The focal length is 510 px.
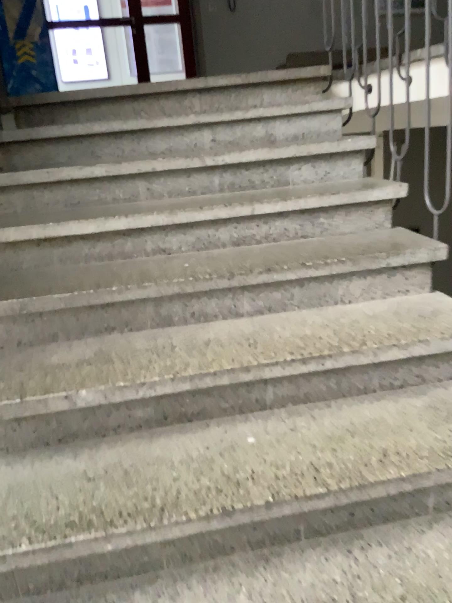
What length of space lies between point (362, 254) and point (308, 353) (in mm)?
477

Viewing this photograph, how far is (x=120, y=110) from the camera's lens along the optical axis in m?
2.38

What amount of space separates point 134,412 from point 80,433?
0.15m

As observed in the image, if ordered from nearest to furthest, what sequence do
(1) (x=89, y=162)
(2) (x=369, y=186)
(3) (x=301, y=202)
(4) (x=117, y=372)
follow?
(4) (x=117, y=372) → (3) (x=301, y=202) → (2) (x=369, y=186) → (1) (x=89, y=162)

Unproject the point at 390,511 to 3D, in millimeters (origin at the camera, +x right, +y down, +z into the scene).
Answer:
(377, 491, 1152)

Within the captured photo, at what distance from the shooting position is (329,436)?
1236mm

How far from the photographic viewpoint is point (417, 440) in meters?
1.19

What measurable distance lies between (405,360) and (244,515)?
63 centimetres

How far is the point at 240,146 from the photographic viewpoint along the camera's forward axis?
7.07 feet

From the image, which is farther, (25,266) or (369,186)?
(369,186)

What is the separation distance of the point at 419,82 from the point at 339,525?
137cm

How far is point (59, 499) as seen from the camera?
43.2 inches

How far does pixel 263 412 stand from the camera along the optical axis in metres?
1.35

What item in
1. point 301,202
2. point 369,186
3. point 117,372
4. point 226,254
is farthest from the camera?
point 369,186

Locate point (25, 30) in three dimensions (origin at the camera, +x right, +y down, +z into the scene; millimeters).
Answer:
(-1366, -1813, 3479)

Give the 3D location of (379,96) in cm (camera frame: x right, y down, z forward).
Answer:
(58, -75, 191)

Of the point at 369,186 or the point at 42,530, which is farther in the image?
the point at 369,186

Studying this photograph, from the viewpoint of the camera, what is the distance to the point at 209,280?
5.07 feet

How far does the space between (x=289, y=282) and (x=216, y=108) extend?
110 cm

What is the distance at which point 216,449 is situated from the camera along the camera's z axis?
1.23 m

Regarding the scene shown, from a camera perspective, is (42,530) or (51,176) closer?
(42,530)

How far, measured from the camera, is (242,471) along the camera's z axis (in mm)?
1131

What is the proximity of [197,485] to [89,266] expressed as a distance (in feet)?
2.98
